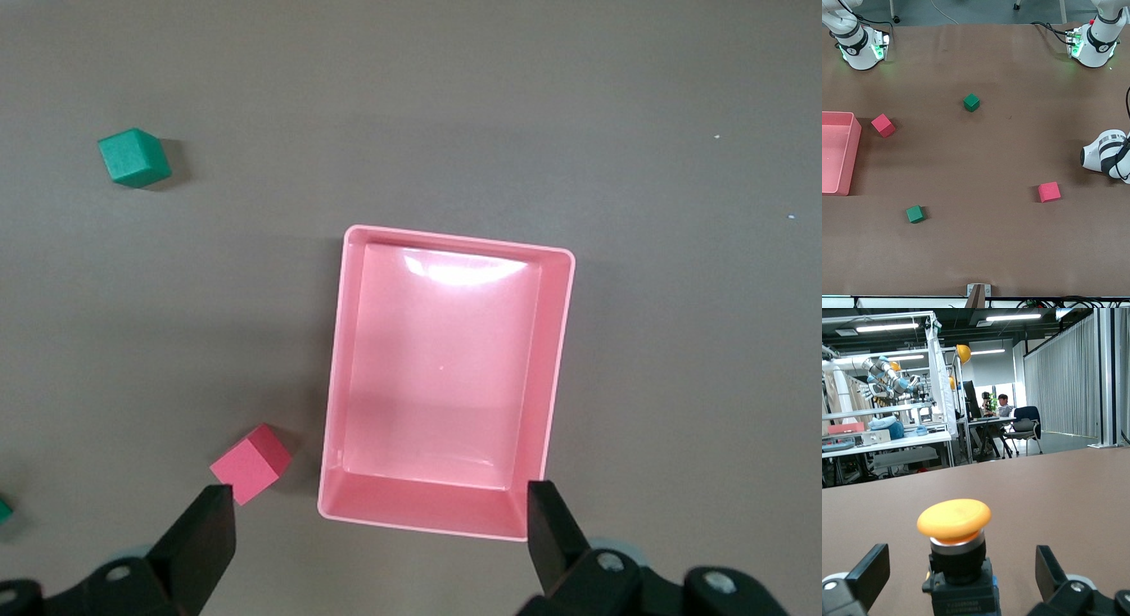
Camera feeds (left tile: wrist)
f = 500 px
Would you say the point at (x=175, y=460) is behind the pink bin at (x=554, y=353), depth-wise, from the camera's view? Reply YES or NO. YES.
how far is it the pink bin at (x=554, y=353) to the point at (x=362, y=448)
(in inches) 10.8 inches.
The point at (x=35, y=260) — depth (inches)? 24.6 inches.
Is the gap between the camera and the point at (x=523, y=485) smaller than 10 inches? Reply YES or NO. NO.
